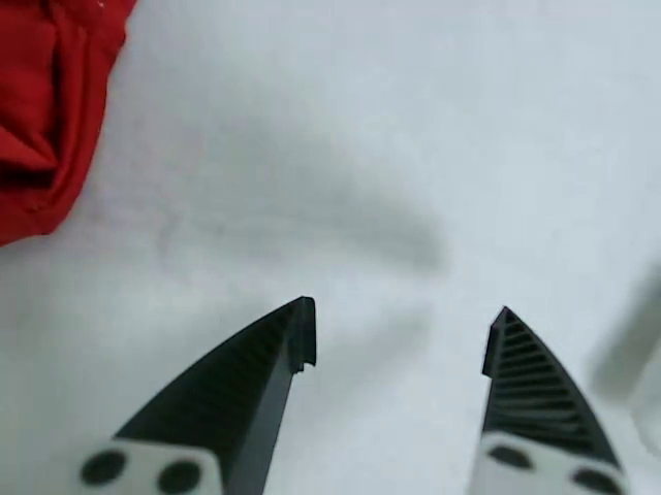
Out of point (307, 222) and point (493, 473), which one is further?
point (307, 222)

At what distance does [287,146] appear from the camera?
0.13 meters

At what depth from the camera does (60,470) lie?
69mm

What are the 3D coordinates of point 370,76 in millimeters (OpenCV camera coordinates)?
(12, -43, 123)

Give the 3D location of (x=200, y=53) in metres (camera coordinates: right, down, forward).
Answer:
(-0.032, -0.049, 0.123)

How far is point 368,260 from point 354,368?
3.6 centimetres

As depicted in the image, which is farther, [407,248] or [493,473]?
[407,248]

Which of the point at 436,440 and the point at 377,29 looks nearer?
the point at 377,29

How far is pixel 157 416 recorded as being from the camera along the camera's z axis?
8.4 cm

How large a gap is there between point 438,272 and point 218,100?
78mm

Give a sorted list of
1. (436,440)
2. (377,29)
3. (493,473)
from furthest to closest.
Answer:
1. (436,440)
2. (377,29)
3. (493,473)

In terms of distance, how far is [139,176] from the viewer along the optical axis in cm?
13.2

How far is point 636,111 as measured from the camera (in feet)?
0.40

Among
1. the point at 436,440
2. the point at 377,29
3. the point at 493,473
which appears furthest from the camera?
the point at 436,440

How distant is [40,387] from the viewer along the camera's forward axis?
0.15 m

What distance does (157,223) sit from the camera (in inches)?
5.36

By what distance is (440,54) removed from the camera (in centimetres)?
12.1

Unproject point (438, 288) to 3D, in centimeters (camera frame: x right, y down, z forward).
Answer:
(3.4, 1.4, 13.9)

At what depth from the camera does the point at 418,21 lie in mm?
118

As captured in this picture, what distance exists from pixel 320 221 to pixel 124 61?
0.220 feet

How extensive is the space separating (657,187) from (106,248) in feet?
0.51

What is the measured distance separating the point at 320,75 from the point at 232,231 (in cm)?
5.0

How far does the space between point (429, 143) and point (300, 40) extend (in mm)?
43
